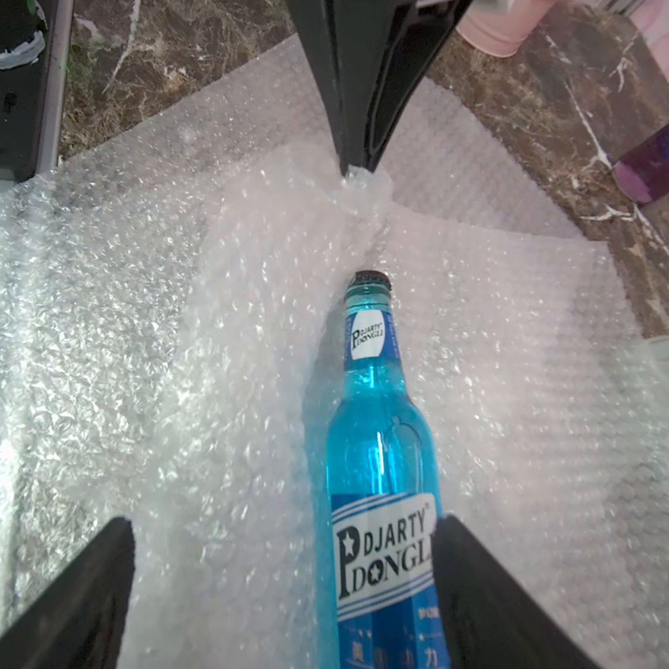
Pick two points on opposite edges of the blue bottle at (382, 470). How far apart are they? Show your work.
True size: about 5.2 cm
Edge pixels: (325, 474), (436, 468)
Size in pixels = sqrt((436 - 325)^2 + (474 - 468)^2) = 111 px
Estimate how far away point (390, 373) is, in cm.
20.9
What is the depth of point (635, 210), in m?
0.407
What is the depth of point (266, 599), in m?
0.198
